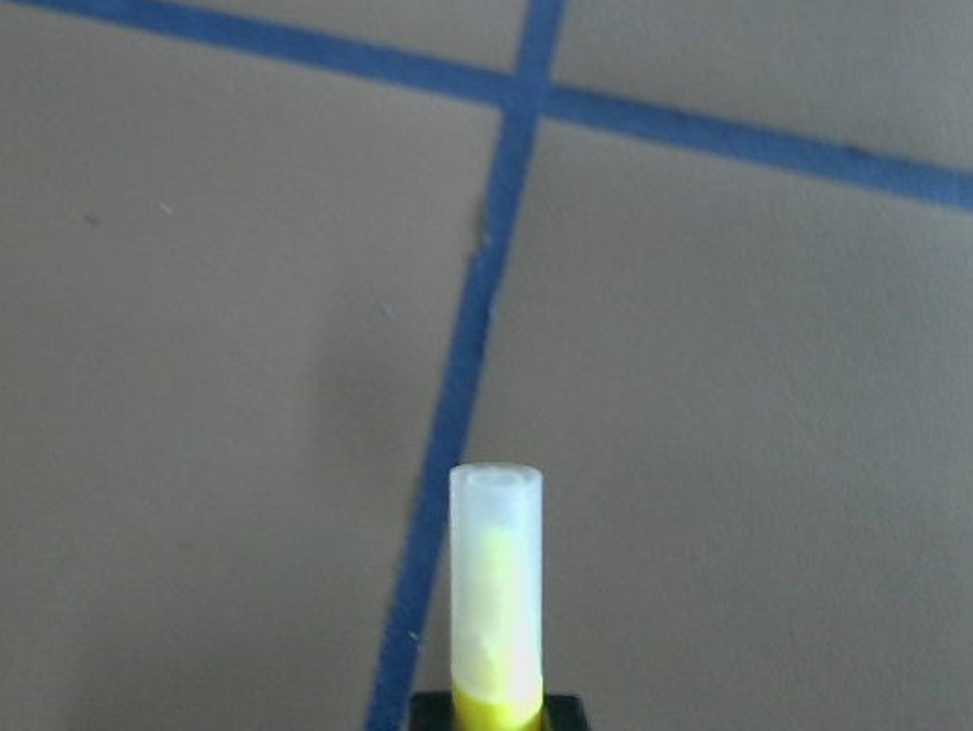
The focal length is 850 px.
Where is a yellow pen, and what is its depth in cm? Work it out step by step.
Position in the image: (497, 684)
Opposite edges: (452, 597), (540, 597)
Span in the image = 540 − 452 = 88 px
Physical span ≈ 1.5 cm
Distance from the camera = focal length × physical span ÷ span in the image = 850 × 1.5 ÷ 88 = 14.5 cm
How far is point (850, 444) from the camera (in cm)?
22.0
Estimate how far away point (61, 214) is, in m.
0.239
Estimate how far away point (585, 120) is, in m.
0.232
